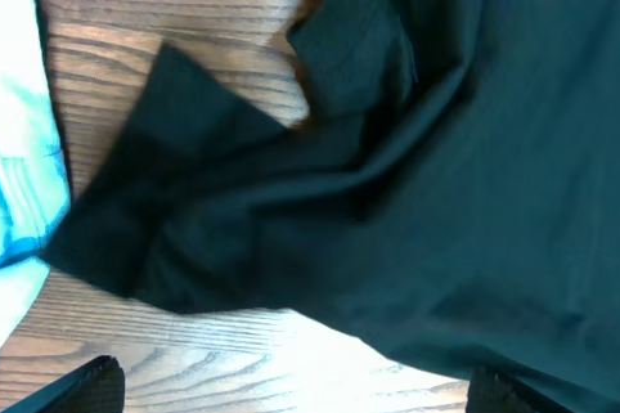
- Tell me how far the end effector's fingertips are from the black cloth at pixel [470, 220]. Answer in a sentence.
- That's about 14.8 centimetres.
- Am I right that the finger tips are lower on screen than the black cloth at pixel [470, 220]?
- Yes.
